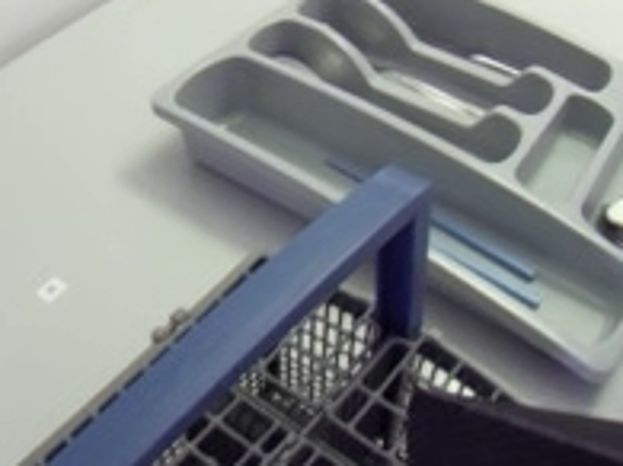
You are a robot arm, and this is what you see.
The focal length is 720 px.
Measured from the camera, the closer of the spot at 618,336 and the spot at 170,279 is the spot at 618,336.
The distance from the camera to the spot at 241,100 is 55.1 cm.
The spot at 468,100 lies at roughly 58.1 cm from the camera.
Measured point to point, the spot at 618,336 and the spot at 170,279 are 28.3 cm apart.
